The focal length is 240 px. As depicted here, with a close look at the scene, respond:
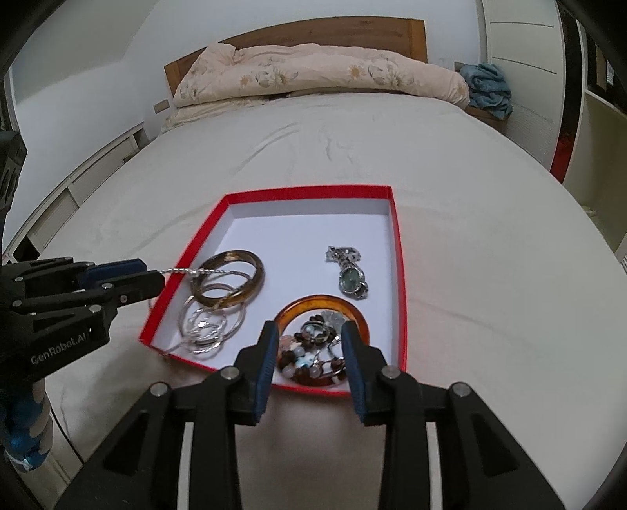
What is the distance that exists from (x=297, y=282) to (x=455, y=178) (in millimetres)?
310

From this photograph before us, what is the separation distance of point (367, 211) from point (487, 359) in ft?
0.65

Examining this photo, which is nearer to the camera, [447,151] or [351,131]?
[447,151]

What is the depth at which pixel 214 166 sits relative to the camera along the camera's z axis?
47.5 cm

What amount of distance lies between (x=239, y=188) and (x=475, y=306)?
0.37 metres

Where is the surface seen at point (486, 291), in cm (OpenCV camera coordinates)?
(16.6, 2.5, 18.3)

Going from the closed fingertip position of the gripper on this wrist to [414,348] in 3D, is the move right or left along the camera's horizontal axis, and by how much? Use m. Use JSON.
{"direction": "right", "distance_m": 0.077}

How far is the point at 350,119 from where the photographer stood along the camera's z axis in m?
0.60

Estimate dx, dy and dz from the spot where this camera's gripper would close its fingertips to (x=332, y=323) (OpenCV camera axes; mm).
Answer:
(16, 8, 50)

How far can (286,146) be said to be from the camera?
1.586 ft

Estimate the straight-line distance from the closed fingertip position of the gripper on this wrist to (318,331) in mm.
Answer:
49

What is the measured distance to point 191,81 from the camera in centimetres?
101.5

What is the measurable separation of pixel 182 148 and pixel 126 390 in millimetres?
803

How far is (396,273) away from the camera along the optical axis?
0.596 feet

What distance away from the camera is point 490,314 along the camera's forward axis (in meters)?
0.17

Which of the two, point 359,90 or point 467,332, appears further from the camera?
point 359,90

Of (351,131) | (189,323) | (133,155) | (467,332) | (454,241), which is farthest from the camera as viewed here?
(133,155)

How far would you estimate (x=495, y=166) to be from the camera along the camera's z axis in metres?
0.35

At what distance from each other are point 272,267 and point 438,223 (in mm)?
195

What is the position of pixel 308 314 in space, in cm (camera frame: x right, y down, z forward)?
(-0.1, 4.0, 18.9)

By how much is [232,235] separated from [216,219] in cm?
2.9

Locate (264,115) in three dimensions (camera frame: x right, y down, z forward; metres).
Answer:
(-0.178, -0.567, 0.785)

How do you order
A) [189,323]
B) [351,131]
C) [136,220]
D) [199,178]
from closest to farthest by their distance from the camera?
[189,323], [136,220], [199,178], [351,131]

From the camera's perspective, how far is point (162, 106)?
140.9cm

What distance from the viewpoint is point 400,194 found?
0.987 ft

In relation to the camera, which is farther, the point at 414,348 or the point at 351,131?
the point at 351,131

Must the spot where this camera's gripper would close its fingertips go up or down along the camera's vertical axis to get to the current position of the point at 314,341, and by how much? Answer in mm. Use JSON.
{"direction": "down", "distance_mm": 20}
